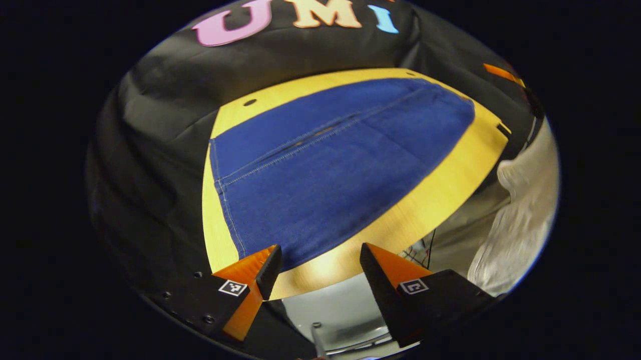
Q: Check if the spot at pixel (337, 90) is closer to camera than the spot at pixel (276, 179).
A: No
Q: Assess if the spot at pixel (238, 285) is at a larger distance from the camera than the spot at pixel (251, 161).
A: No
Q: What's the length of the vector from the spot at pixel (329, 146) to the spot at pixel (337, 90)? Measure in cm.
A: My estimate is 25.9 centimetres.
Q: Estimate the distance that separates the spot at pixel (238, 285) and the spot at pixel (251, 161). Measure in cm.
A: Close to 22.7 centimetres.
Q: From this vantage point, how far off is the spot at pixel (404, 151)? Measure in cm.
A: 22.3 centimetres.
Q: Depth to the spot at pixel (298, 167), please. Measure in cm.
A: I'd say 23.0 centimetres.
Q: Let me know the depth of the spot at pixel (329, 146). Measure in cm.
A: Roughly 24.6 centimetres from the viewpoint.
